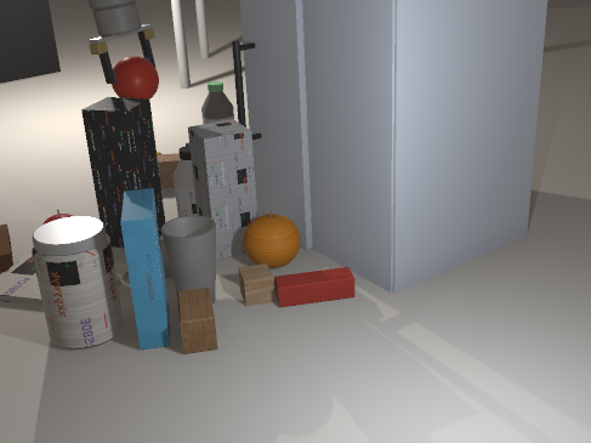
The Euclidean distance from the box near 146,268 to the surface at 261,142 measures 348 millimetres.
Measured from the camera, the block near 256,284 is 972 millimetres away.
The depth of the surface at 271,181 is 1146 millimetres.
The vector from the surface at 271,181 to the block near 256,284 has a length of 225 millimetres.
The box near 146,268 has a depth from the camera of 859 millimetres.
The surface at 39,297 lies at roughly 1009 millimetres from the camera.
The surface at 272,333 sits 920 millimetres from the camera.
